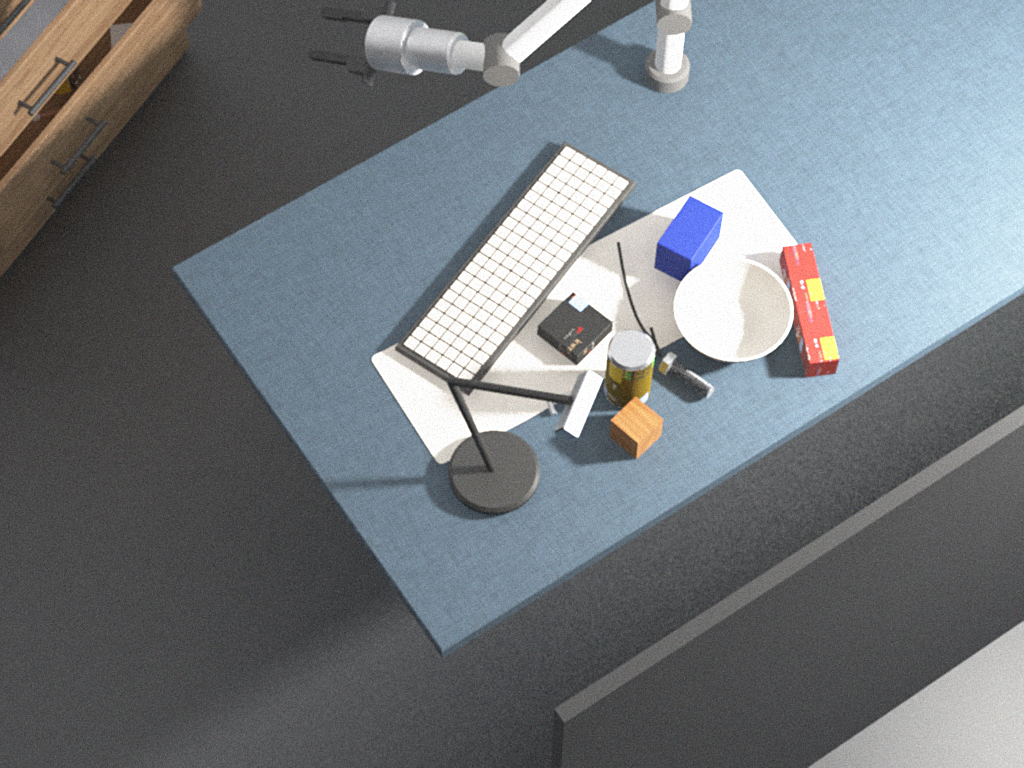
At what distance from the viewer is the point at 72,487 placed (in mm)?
3784

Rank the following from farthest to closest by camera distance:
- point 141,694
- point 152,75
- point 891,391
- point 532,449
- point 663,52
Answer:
1. point 152,75
2. point 891,391
3. point 141,694
4. point 663,52
5. point 532,449

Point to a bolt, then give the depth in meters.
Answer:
(685, 374), 3.178 meters

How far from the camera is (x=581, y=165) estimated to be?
3.35 meters

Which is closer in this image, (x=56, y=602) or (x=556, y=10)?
(x=556, y=10)

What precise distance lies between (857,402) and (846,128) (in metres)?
0.63

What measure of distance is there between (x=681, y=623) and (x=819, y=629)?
2.578 ft

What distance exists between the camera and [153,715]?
359.4 centimetres

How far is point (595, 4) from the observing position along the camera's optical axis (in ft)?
13.99

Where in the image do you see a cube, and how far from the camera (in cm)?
[636,427], 310.6 cm

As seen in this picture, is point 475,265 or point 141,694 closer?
point 475,265

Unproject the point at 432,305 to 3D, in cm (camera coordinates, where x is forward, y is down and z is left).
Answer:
(323.8, -11.4, 11.5)

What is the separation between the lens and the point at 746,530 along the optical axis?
3.75 meters

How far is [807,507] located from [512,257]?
0.81 metres

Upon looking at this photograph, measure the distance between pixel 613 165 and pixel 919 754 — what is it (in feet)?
3.50

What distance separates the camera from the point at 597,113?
3.42 metres

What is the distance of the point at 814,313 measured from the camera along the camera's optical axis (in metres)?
3.20

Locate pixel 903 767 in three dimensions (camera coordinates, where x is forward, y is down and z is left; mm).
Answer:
(3556, 611, -624)

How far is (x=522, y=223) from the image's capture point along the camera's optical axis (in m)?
3.30
